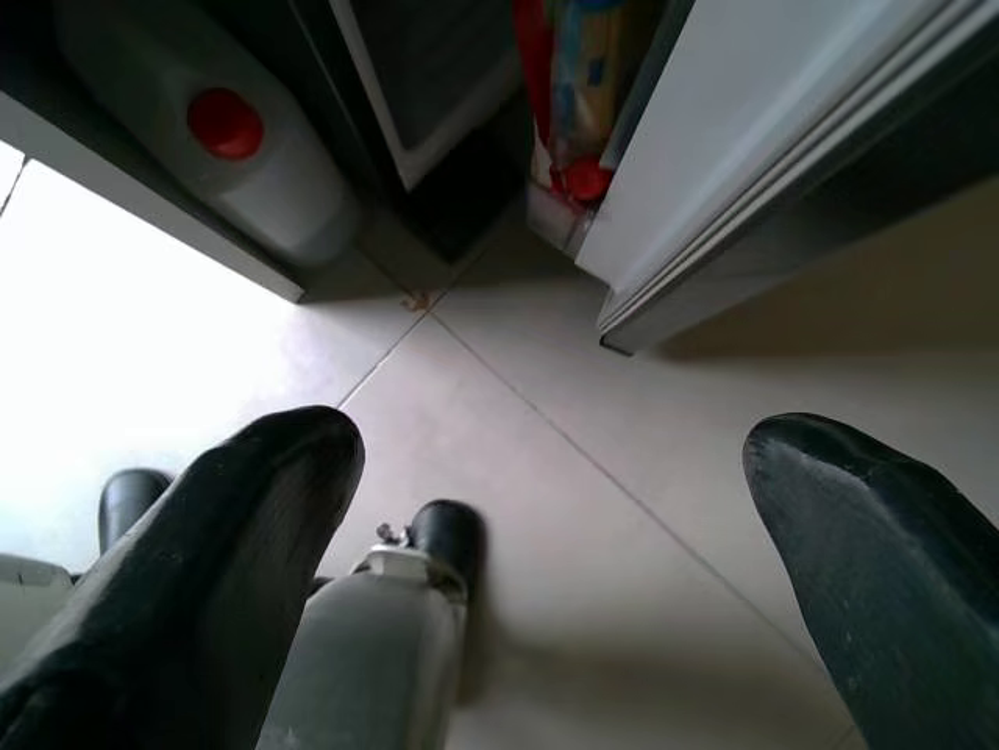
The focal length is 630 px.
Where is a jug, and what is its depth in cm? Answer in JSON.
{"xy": [205, 132], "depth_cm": 41.0}
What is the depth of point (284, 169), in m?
0.471
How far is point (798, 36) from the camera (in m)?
0.187
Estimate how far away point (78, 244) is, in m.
0.655
